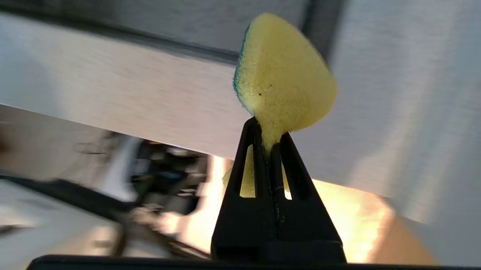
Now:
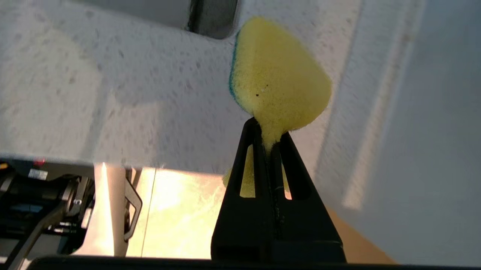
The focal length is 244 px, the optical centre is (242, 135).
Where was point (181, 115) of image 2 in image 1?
hidden
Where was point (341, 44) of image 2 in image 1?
[426, 77]
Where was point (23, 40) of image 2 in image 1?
[201, 90]
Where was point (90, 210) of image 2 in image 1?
[202, 183]
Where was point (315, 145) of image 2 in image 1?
[389, 163]
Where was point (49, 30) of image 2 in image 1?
[213, 84]
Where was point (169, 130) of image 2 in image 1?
hidden
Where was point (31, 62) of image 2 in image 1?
[203, 101]
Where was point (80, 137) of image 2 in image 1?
[222, 143]
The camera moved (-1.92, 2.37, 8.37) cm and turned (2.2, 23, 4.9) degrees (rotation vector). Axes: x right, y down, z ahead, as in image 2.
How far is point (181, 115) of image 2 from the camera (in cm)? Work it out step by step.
Same point in image 1: hidden, so can't triangulate
Estimated depth ≈ 17.5 cm
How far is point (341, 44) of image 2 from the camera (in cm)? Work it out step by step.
Same point in image 1: (426, 77)
Lens distortion: small
Corrected for the turn = (426, 77) rotated by (-2.2, -23, -4.9) degrees = (298, 87)
Disparity in x = 298 − 341 = -43 px
Pixels from centre = 298 − 242 = 56 px
Depth = (focal length × move right − pixels from centre × move ahead) ÷ disparity = (244 × (-1.92) − 56 × 8.37) ÷ (-43) = (-468.48 − 468.72) ÷ (-43) = -937.2 ÷ (-43) = 21.8 cm
